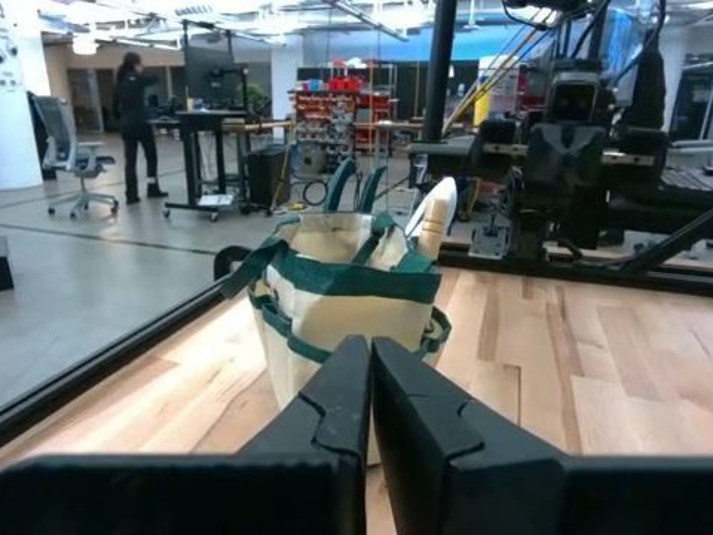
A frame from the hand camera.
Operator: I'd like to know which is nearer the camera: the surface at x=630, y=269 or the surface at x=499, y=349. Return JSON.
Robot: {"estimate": "surface at x=499, y=349"}
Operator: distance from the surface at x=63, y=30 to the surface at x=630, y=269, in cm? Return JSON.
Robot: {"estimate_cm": 553.4}
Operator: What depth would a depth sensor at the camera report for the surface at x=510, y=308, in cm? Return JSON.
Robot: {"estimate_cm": 62.3}
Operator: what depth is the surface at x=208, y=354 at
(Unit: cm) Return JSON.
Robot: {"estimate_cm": 49.2}
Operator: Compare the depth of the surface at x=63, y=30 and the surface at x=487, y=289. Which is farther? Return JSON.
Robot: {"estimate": "surface at x=63, y=30"}
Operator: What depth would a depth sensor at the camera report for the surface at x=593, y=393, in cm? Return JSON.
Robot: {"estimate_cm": 46.0}
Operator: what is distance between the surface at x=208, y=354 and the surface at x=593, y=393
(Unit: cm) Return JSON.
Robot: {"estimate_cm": 37.7}
